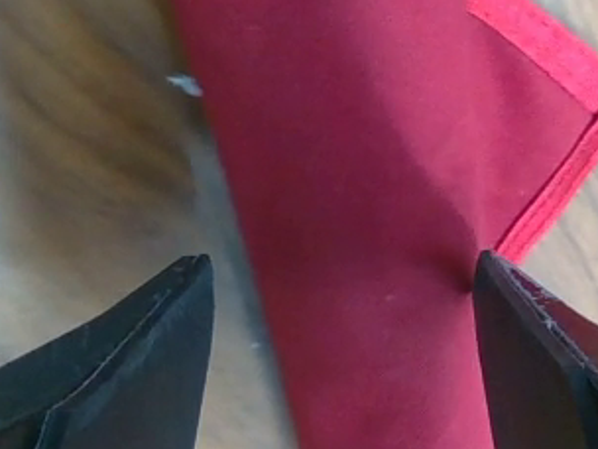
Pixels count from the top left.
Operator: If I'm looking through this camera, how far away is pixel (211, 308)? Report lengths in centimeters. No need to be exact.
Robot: approx. 15 cm
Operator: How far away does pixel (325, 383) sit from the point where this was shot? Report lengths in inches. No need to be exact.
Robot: approx. 7 in
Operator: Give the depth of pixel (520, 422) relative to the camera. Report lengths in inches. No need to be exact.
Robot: approx. 4 in
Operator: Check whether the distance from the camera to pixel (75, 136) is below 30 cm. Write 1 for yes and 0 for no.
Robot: 1
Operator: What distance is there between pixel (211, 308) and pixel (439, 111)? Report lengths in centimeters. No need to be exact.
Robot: approx. 6 cm
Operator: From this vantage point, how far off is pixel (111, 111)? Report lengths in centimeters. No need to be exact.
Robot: approx. 15 cm
